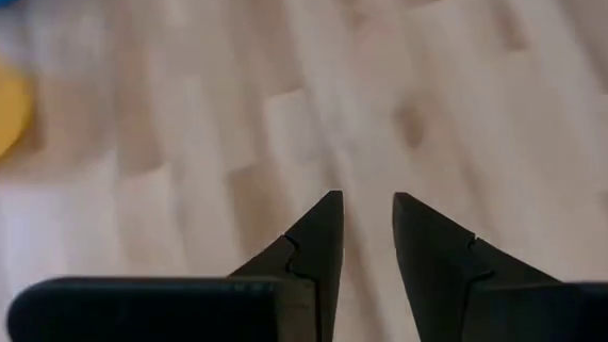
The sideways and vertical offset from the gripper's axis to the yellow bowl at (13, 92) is 0.266 metres left and 0.010 metres up.
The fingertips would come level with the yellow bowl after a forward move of 0.170 metres.
